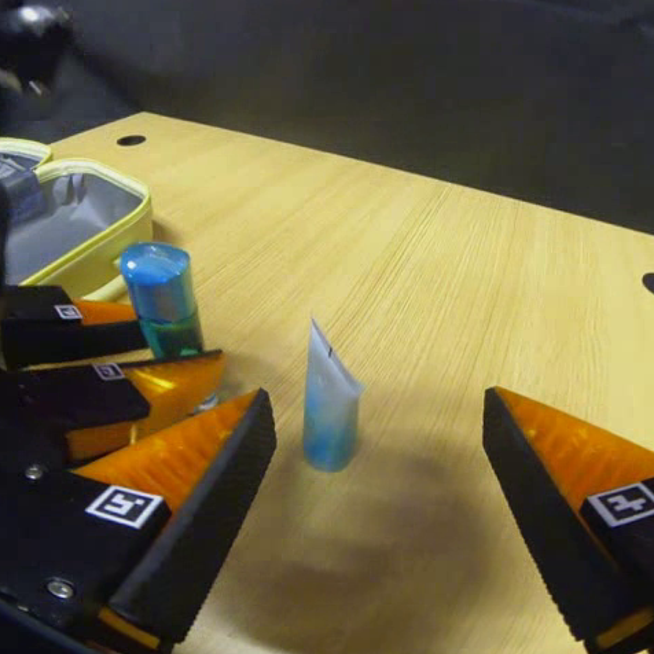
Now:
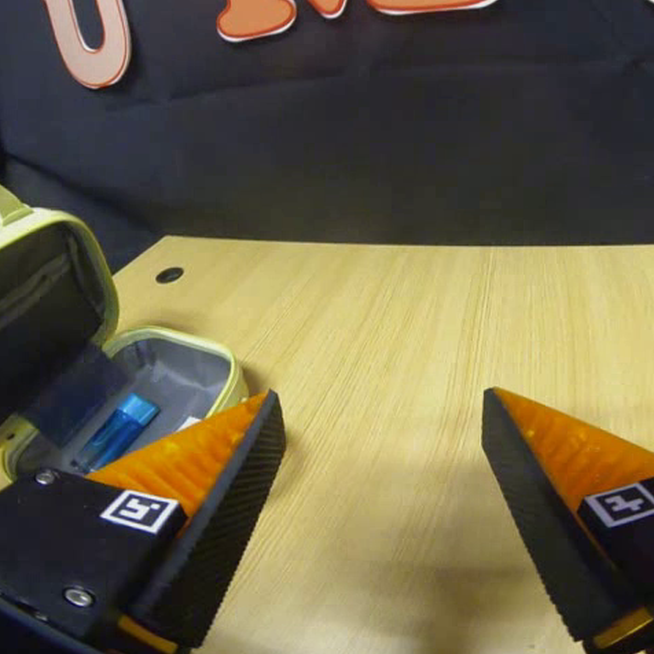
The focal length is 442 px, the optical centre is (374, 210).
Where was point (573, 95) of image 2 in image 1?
[562, 38]
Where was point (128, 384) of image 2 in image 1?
[46, 215]
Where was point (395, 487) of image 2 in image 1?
[250, 366]
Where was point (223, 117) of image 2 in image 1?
[229, 2]
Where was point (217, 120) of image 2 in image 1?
[223, 3]
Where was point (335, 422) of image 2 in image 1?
[224, 292]
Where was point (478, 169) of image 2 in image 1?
[452, 93]
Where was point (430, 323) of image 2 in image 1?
[356, 227]
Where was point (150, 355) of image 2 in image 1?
[80, 191]
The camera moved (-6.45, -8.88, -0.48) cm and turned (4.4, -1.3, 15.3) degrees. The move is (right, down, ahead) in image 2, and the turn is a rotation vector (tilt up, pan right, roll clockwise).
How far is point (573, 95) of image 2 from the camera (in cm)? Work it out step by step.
In image 1: (562, 38)
Lens distortion: too large to triangulate
Estimated depth: about 44.9 cm
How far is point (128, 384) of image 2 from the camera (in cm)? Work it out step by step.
In image 1: (46, 215)
Lens distortion: too large to triangulate
Estimated depth: about 42.9 cm
